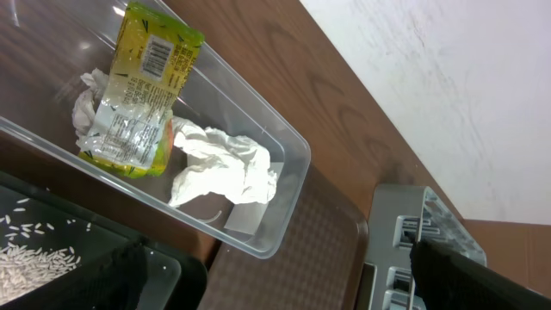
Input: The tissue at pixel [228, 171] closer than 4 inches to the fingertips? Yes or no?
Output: No
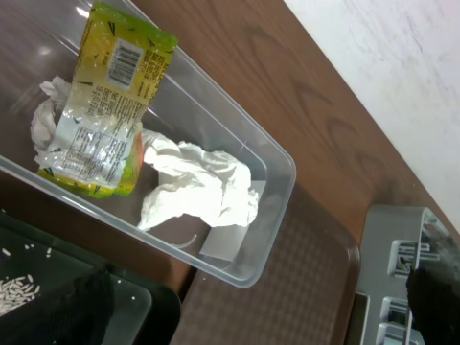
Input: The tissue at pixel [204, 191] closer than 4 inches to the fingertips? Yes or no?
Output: No
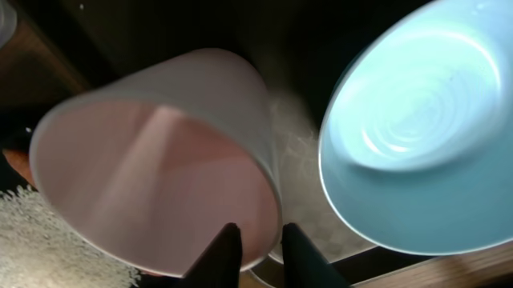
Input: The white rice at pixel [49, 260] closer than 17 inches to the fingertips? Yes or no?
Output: Yes
